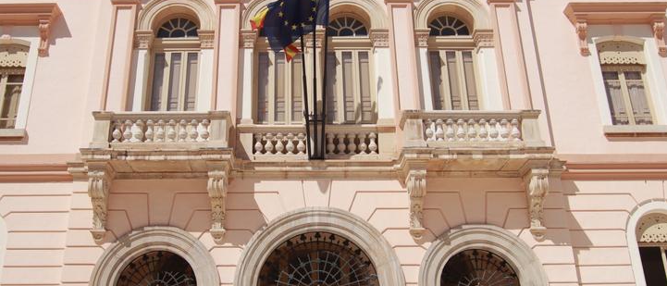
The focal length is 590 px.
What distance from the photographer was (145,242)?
408 inches

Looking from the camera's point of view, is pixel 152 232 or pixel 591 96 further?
pixel 591 96

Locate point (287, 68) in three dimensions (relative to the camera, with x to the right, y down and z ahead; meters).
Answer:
(-0.99, -1.56, 12.42)

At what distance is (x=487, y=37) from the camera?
41.3 feet

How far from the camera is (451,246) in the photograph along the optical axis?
10656 mm

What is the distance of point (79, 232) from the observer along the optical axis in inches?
409

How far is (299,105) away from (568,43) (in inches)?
229

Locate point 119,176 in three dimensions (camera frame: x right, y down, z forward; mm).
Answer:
(-3910, 609, 10572)

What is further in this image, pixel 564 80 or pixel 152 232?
pixel 564 80

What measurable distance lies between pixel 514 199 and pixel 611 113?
3104 mm

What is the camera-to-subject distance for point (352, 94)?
40.2ft

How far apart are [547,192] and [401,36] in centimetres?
420

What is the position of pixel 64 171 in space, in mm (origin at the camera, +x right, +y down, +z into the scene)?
(-5124, 546, 10937)

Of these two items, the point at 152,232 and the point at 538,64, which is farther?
the point at 538,64

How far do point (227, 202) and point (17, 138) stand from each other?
4444mm

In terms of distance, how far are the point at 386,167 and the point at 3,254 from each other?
716 centimetres

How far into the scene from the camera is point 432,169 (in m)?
10.8

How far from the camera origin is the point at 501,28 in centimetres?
1262

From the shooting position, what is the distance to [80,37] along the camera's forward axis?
12214mm

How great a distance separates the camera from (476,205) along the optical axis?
1094 centimetres

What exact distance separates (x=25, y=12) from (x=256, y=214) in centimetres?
674
